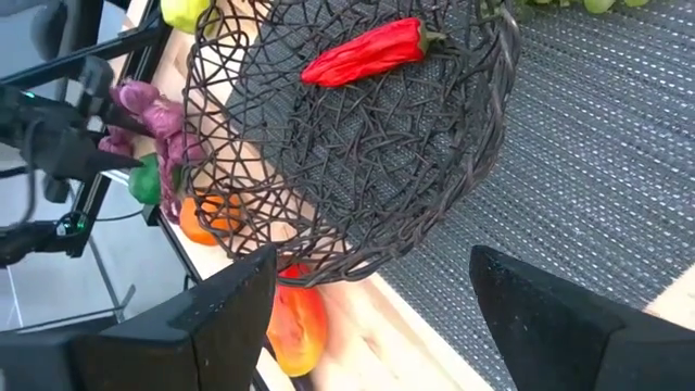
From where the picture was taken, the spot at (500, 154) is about 28.6 cm away.
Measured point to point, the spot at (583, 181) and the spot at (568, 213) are 2.5 cm apart.
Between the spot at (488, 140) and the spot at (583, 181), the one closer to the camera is the spot at (488, 140).
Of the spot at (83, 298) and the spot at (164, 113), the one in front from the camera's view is the spot at (164, 113).
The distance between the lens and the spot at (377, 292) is 34.5 cm.
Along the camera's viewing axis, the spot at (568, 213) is 25.7 cm out.
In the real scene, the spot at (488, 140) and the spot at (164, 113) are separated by 41.9 cm, point to point.
